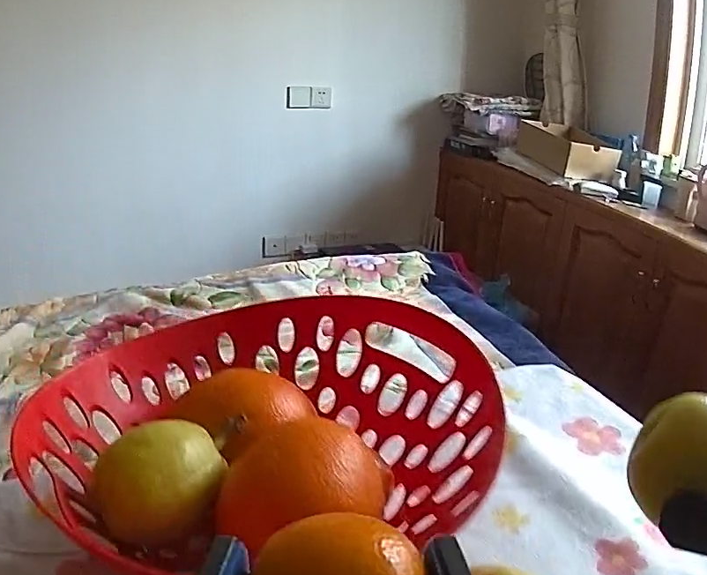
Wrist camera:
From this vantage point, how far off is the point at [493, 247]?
6.6 ft

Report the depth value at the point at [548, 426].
1.3 ft

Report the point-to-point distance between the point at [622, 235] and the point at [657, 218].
0.4 ft

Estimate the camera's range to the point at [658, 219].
4.7 ft

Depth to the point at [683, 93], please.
5.3 ft

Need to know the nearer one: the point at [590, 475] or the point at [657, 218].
The point at [590, 475]

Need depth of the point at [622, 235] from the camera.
4.7 ft

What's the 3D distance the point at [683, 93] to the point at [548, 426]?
5.9 ft

